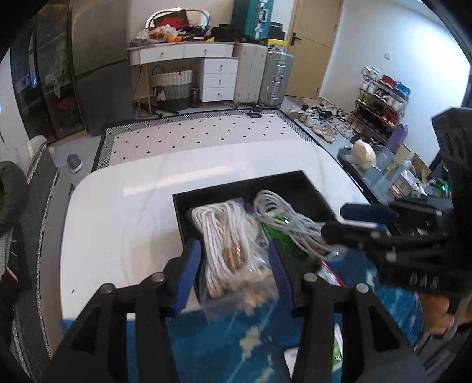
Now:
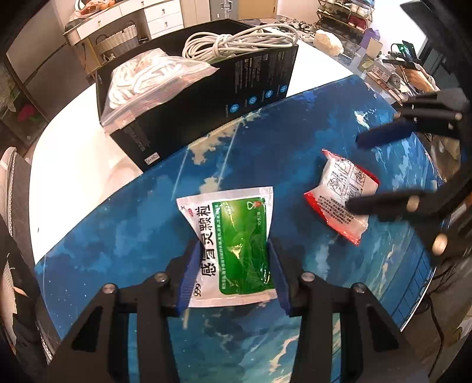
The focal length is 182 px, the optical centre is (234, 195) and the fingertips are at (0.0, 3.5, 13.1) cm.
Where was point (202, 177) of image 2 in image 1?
[249, 325]
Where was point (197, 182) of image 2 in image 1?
[245, 327]
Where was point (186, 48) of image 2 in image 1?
[257, 199]
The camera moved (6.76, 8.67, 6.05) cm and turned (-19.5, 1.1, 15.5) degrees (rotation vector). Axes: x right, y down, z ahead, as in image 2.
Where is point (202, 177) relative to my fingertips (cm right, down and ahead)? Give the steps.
Match in image 1: (249, 325)
Lens distortion: too large to triangulate
Depth by eye ≈ 13.9 cm
Right of the camera = (x − centre x) × depth ÷ focal length = (202 − 234) × 13.9 ÷ 182 = -2.4 cm
Down from the camera = (y − centre y) × depth ÷ focal length = (177 − 195) × 13.9 ÷ 182 = -1.4 cm
From the fingertips = (right, down, depth) − fingertips = (-2.4, -1.4, 13.9) − (0.0, 3.5, 13.1) = (-2.4, -4.9, 0.8) cm
Is that point where the fingertips would close? no
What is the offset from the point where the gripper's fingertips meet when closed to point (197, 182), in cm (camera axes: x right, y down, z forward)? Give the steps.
Match in image 1: (245, 327)
Lens distortion: too large to triangulate
Depth by eye ≈ 13.7 cm
Right of the camera = (x − centre x) × depth ÷ focal length = (197 − 234) × 13.7 ÷ 182 = -2.8 cm
Down from the camera = (y − centre y) × depth ÷ focal length = (182 − 195) × 13.7 ÷ 182 = -1.0 cm
From the fingertips = (right, down, depth) − fingertips = (-2.8, -1.0, 13.7) − (0.0, 3.5, 13.1) = (-2.8, -4.5, 0.6) cm
Is that point where the fingertips would close? no
